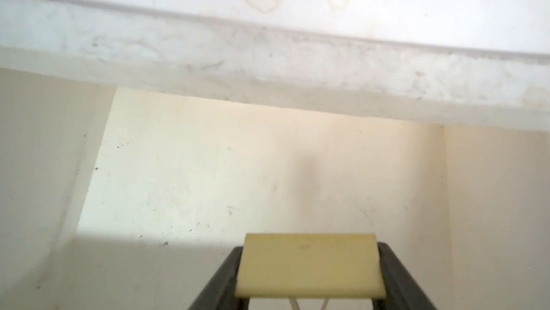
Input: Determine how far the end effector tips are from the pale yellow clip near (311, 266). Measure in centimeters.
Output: 2.1 centimeters
